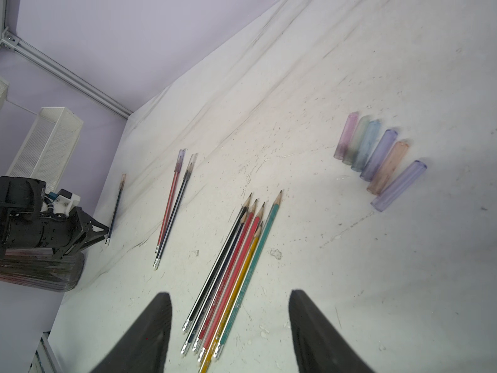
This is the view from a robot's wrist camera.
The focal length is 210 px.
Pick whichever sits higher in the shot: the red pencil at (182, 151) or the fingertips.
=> the red pencil at (182, 151)
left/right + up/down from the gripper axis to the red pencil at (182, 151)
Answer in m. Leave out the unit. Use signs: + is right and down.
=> -0.096, 0.051
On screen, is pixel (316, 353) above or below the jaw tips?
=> below
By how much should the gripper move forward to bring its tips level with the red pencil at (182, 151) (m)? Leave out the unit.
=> 0.350
